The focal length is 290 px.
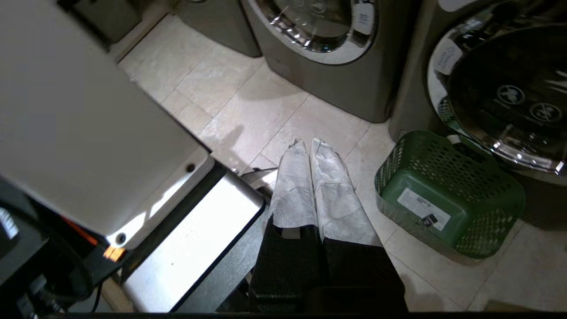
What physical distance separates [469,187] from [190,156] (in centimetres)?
100.3

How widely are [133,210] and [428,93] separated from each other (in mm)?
795

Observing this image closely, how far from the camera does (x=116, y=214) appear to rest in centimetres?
27.1

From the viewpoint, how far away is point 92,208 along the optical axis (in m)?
0.248

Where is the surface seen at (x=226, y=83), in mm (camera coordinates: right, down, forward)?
(-304, -401, 1520)

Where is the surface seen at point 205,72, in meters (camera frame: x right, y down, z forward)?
(-0.432, -0.479, 1.577)

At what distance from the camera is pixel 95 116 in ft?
0.678

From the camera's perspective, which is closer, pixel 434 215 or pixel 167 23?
pixel 434 215

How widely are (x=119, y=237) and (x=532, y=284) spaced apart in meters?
1.258

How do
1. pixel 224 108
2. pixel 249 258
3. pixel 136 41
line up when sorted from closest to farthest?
1. pixel 249 258
2. pixel 224 108
3. pixel 136 41

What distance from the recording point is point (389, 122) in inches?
45.75

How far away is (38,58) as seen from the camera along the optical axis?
16.4 centimetres

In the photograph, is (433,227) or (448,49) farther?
(433,227)

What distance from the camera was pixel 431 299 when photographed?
1023 mm

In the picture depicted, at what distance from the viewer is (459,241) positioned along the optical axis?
102.3 cm

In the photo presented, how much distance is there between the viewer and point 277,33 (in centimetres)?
108.5

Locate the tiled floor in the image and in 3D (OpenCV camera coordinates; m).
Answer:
[265, 120], at (-0.090, -0.191, 1.395)

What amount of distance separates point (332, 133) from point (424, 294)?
2.388ft
